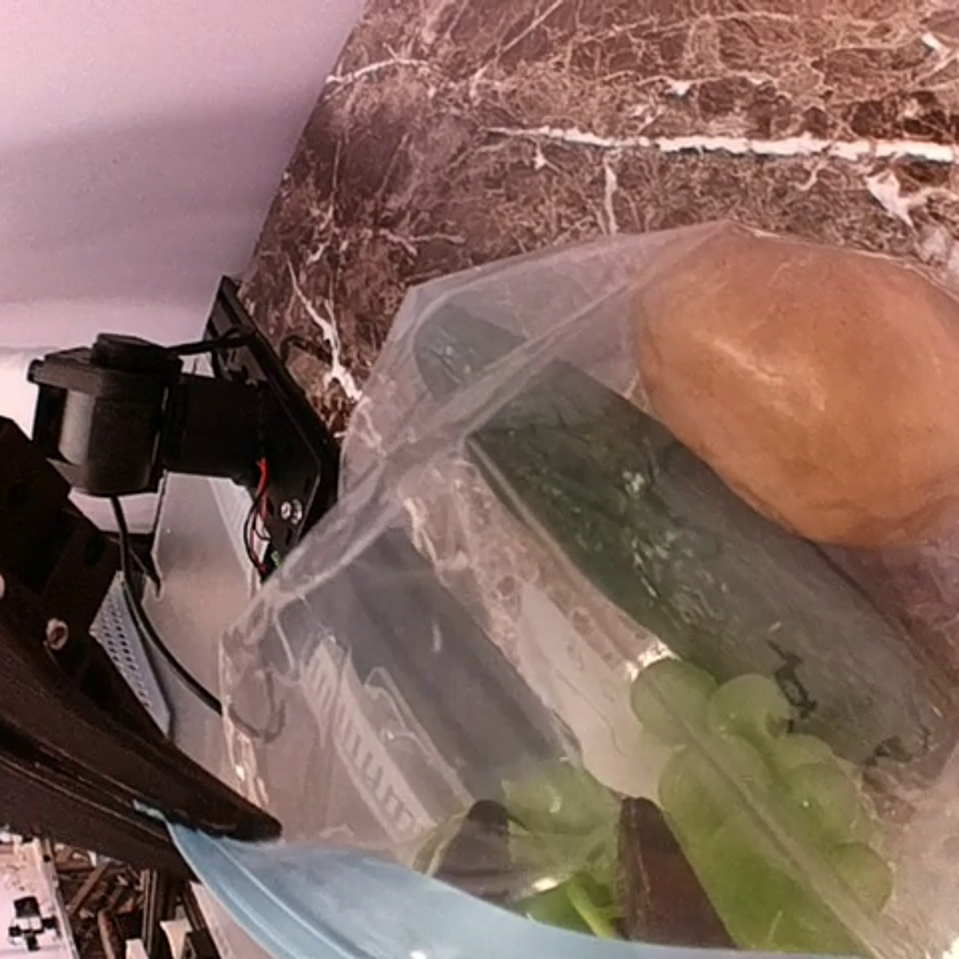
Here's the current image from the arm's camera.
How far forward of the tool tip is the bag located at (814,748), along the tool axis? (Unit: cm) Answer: Close to 4.6 centimeters.
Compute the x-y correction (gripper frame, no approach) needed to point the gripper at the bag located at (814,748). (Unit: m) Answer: The gripper should go 0.060 meters to the right and 0.036 meters down.
